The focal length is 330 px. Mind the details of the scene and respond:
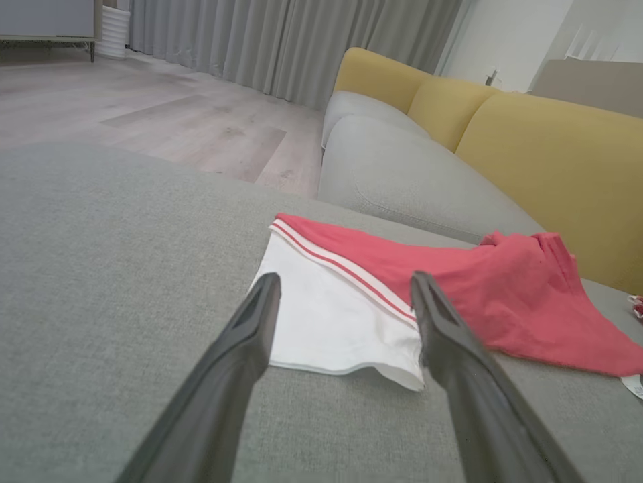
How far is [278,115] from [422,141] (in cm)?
176.5

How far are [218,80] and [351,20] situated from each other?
1.439m

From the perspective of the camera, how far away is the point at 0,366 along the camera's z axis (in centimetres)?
15.8

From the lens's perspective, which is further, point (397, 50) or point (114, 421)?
point (397, 50)

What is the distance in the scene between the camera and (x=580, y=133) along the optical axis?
0.852 metres

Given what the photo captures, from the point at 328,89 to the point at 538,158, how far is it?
116.19 inches

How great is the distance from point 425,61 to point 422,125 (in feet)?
5.509

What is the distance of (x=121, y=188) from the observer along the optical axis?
0.329 metres

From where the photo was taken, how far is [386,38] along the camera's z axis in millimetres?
3312

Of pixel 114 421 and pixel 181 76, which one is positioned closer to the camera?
pixel 114 421

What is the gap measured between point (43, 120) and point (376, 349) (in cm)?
169.4

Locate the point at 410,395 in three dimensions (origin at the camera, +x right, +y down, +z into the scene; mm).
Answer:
(57, 98, 200)

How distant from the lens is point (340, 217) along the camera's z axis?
414 mm

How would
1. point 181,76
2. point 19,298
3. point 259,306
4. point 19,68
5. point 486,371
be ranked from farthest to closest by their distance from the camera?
point 181,76, point 19,68, point 19,298, point 259,306, point 486,371

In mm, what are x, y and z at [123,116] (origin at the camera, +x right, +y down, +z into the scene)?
(-956, -605, 1649)

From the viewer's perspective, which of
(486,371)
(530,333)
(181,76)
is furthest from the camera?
(181,76)

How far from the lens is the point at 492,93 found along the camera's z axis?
1.513 metres

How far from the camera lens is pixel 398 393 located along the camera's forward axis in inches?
7.85

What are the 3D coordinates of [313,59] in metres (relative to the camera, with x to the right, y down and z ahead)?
(-0.079, -1.864, 3.420)

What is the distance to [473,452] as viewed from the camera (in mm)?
60

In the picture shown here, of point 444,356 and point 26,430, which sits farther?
point 26,430

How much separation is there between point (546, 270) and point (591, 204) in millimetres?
590

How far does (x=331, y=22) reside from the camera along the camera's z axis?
326.6cm
